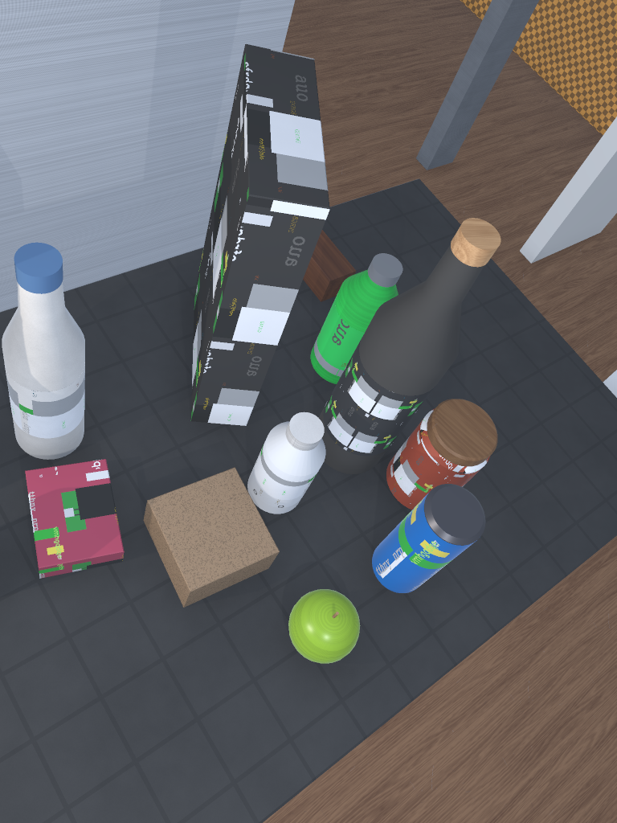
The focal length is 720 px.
By my estimate, the bottle at (353, 315) is 27.1 in from the camera.
When the surface at (461, 194) and the box at (74, 517) are compared by camera distance, the farther is the surface at (461, 194).
Of the two, the surface at (481, 419) and the surface at (456, 712), the farther is the surface at (456, 712).
From the lens, the surface at (361, 358) is about 23.9 in away.
The surface at (347, 325) lies at roughly 27.7 in from the camera.
